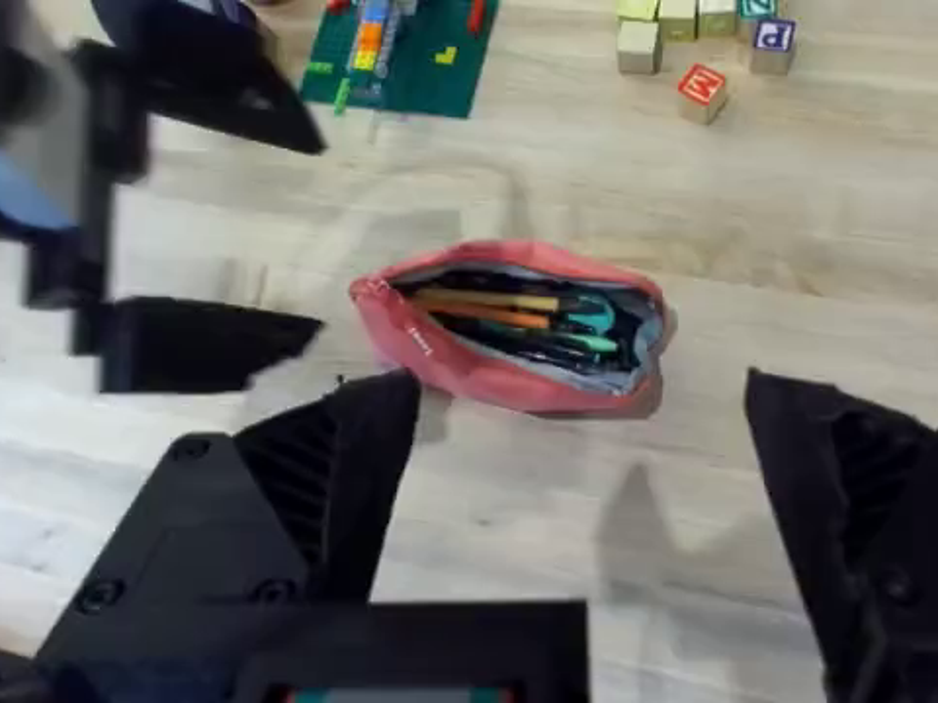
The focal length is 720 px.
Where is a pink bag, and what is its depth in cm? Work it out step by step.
Location: (458, 364)
Endpoints: (351, 294), (661, 350)
Size in the image = sqrt((661 - 351)^2 + (350 - 294)^2) = 315 px
True size: about 21.9 cm
Depth = focal length * true size / size in the image = 720 * 21.9 / 315 = 50.1 cm
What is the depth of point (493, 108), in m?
0.612
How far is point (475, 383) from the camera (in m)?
0.476
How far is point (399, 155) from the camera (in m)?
0.613
